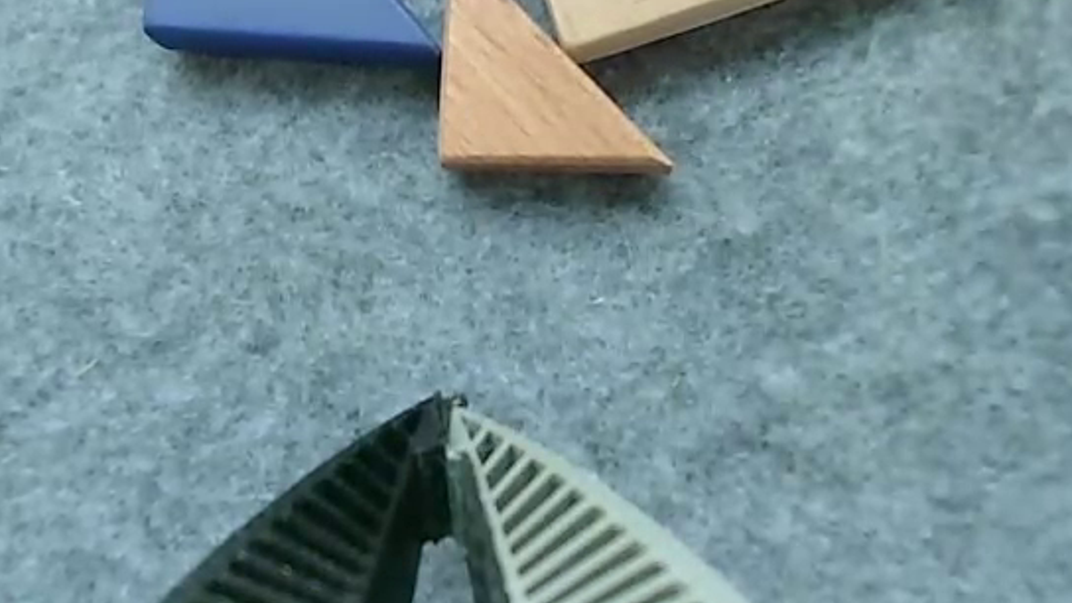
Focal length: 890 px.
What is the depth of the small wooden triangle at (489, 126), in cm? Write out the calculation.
True size ≈ 2.3 cm
Endpoints: (449, 166), (564, 53)
Size in the image = sqrt((564 - 449)^2 + (166 - 53)^2) = 161 px
Depth = focal length * true size / size in the image = 890 * 2.3 / 161 = 12.7 cm
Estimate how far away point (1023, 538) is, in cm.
12.5
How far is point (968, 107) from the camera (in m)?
0.13
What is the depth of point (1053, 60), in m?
0.13
